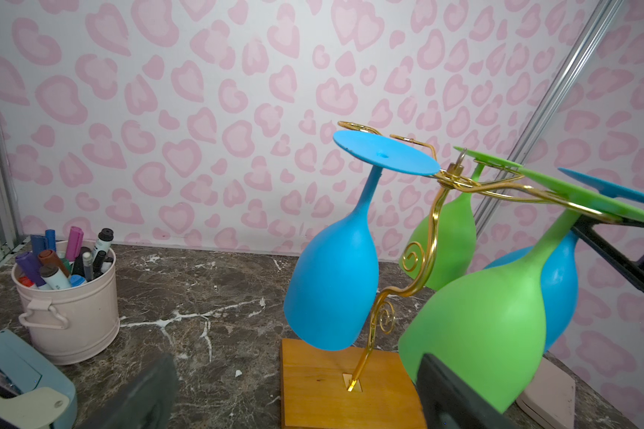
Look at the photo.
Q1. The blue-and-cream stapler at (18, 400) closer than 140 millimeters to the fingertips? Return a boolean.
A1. false

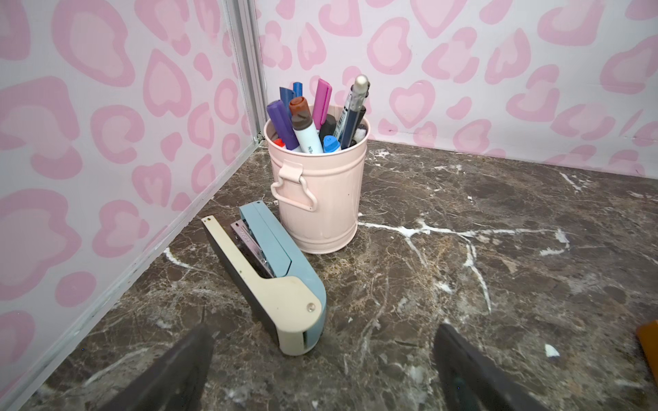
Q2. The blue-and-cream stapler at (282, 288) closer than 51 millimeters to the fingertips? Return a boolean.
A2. false

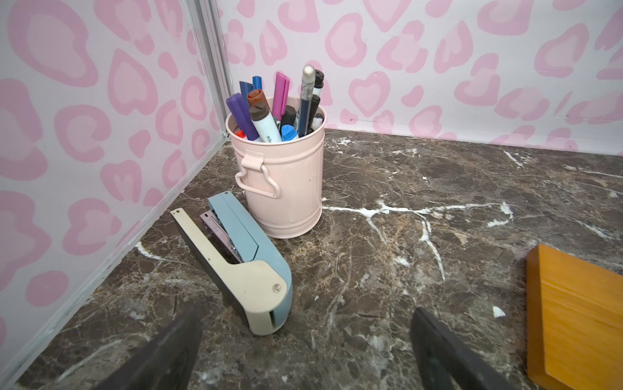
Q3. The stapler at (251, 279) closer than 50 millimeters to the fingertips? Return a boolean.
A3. false

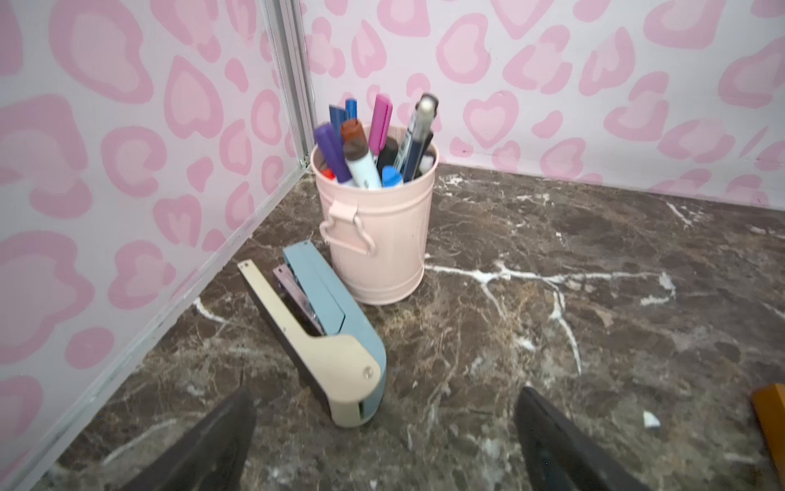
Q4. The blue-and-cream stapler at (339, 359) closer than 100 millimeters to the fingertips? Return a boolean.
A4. true

